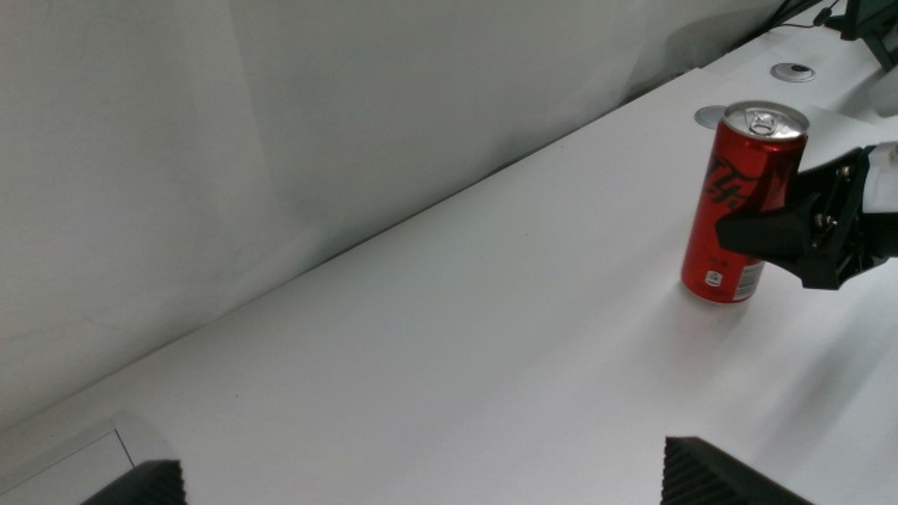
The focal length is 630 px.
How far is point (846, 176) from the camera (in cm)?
37.4
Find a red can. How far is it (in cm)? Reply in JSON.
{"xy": [737, 204], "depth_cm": 41.6}
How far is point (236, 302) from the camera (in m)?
0.50
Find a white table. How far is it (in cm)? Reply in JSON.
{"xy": [463, 337], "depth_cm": 46.7}
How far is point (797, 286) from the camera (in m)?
0.48
